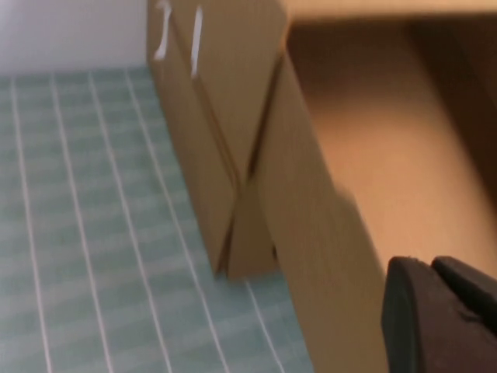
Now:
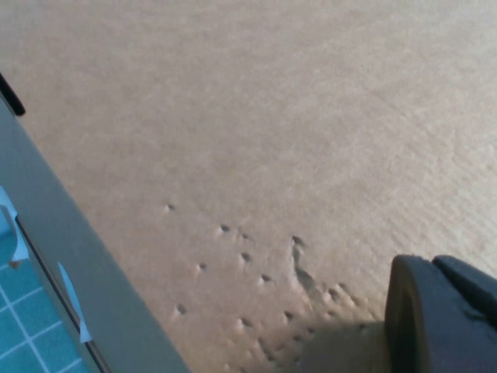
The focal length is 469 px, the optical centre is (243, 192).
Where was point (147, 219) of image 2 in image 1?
out of view
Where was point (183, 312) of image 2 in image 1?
out of view
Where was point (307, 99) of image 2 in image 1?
out of view
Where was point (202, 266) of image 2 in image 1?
out of view
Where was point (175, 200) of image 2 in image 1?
out of view
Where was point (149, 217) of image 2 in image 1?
out of view
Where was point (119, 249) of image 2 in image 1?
out of view
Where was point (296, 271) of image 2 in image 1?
out of view
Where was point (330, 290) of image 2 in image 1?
out of view
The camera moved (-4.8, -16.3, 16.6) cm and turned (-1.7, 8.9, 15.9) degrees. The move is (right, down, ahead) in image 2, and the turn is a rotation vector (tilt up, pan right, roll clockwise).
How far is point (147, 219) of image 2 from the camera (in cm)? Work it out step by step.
Match in image 1: out of view, so can't triangulate
Depth by eye ≈ 13.2 cm
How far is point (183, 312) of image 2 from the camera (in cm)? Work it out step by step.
Match in image 1: out of view, so can't triangulate
Depth by eye ≈ 11.8 cm
